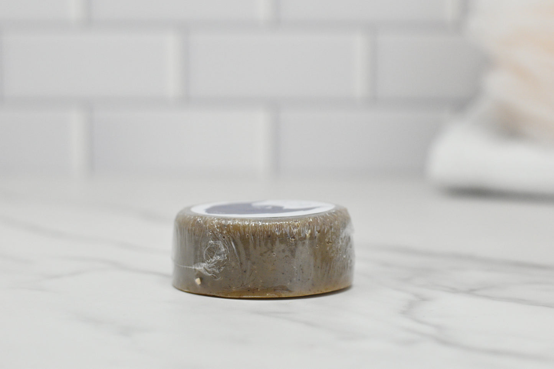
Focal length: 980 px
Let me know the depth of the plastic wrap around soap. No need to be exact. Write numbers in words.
thirty-seven centimetres

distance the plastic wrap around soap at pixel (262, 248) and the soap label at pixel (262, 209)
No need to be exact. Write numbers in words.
three centimetres

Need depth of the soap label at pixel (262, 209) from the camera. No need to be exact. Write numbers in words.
thirty-nine centimetres

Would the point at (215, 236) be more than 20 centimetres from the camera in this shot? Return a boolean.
true

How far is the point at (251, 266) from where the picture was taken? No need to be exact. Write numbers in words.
thirty-seven centimetres

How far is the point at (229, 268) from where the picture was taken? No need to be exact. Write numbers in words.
thirty-seven centimetres

